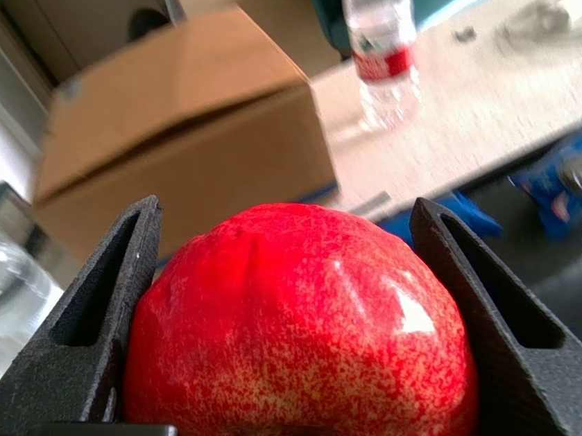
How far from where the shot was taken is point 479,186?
445 millimetres

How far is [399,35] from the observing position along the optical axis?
18.09 inches

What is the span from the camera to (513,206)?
1.364 ft

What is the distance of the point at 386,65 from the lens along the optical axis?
0.481 metres

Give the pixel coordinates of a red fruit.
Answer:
(301, 335)
